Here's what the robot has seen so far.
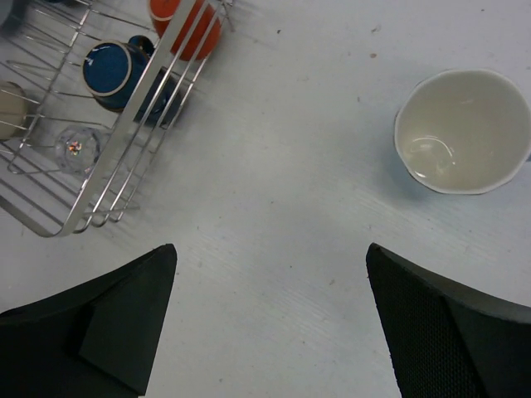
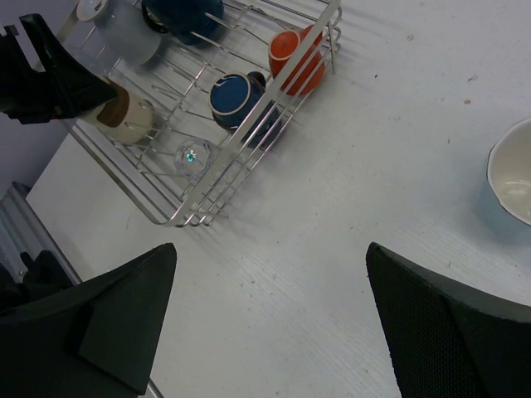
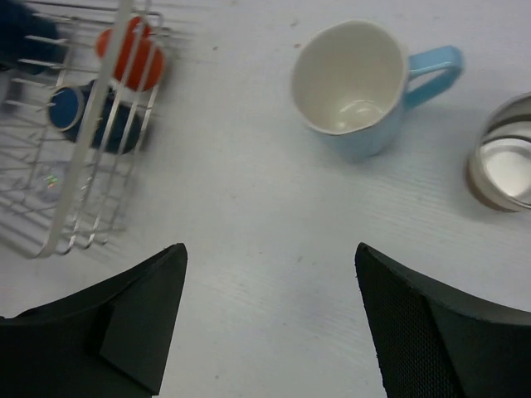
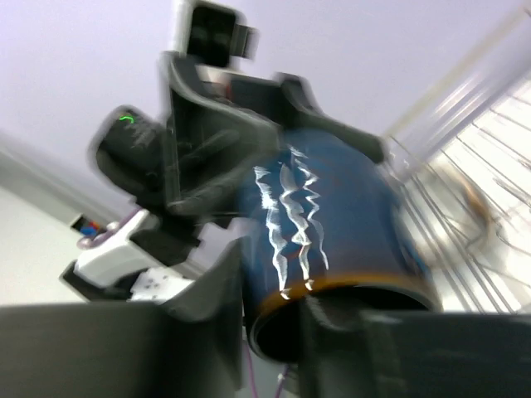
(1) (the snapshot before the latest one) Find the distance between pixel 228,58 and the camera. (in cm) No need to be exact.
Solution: 39 cm
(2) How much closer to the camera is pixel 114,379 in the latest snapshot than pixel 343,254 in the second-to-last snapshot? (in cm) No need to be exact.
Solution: 29 cm
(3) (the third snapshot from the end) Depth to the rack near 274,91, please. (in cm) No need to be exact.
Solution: 32 cm
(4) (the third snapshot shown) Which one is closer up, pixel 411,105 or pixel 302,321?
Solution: Pixel 411,105
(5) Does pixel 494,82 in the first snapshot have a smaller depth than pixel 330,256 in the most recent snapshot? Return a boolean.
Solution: False
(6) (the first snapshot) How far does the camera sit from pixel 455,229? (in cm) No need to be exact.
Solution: 30 cm
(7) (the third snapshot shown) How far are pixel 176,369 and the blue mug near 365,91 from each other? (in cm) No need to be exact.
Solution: 36 cm
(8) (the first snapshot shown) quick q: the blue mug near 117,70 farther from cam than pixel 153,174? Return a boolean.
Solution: False
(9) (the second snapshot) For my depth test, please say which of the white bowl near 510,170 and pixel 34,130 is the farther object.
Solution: Pixel 34,130
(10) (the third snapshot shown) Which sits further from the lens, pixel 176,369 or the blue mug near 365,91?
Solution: Pixel 176,369
